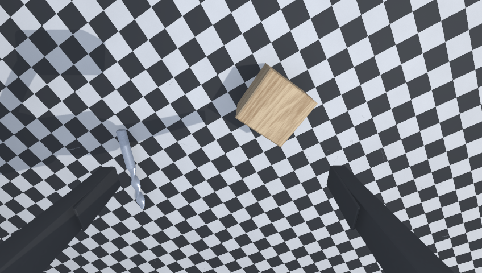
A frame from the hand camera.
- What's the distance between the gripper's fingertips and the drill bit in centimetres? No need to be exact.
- 18 centimeters
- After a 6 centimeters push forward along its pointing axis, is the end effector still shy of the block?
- yes
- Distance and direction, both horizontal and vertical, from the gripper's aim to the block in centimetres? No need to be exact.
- right 3 centimeters, up 1 centimeter
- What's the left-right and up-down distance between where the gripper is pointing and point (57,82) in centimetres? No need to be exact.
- left 17 centimeters, up 2 centimeters
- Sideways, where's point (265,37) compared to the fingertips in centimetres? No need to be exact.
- right 3 centimeters
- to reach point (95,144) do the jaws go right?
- no
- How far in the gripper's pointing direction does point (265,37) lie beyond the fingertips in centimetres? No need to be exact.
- 13 centimeters
